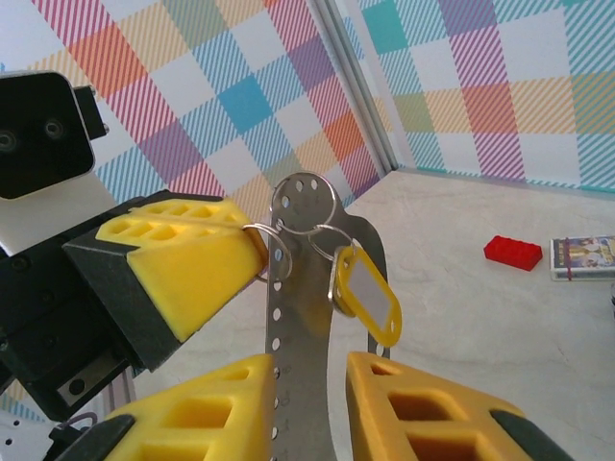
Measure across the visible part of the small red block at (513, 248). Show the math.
Actual span ≈ 3.4 cm
Opposite edges: (510, 264), (516, 240)
Apparent span = √((516 − 510)² + (264 − 240)²) = 25 px
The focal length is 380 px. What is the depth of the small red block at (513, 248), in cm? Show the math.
Depth = focal length × actual span / apparent span = 380 × 3.4 / 25 = 51.7 cm
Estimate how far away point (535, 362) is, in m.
0.393
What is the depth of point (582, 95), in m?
0.507
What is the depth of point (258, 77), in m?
0.749
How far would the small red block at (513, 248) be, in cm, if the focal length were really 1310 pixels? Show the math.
Depth = focal length × actual span / apparent span = 1310 × 3.4 / 25 = 178.2 cm
